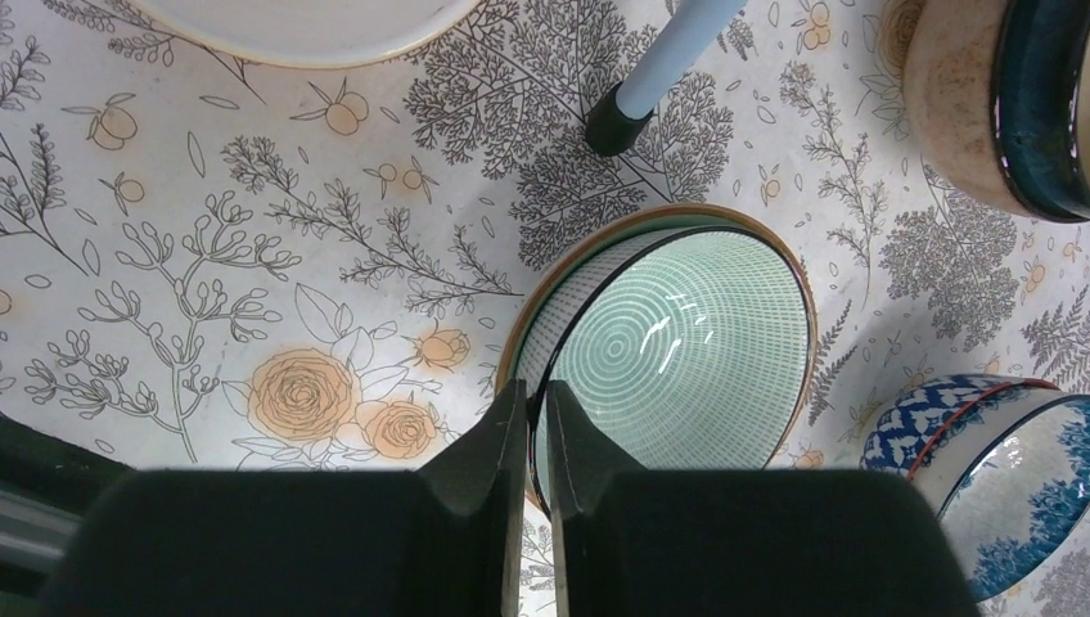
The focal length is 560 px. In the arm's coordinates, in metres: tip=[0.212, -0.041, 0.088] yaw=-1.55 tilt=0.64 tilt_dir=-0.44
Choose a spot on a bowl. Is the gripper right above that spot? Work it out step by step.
Bowl: at (675, 315)
Going straight down, the gripper lands at: (521, 358)
Offset right in the image: about 0.065 m
Offset up in the image: about 0.001 m
Image right, in the arm's axes = (cos(yaw), sin(yaw)) = (cos(-1.55), sin(-1.55)) = (0.021, -1.000)
Image up, in the arm's axes = (-sin(yaw), cos(yaw)) = (1.000, 0.021)
Move = offset right * image right + offset up * image up = 0.065 * (0.021, -1.000) + 0.001 * (1.000, 0.021) = (0.002, -0.065) m
Goal = tip + move = (0.212, -0.041) + (0.002, -0.065) = (0.214, -0.106) m
Distance to move = sqrt(0.002^2 + (-0.065)^2) = 0.065 m
Lined up (within 0.02 m)? 0.065 >= 0.02, so no
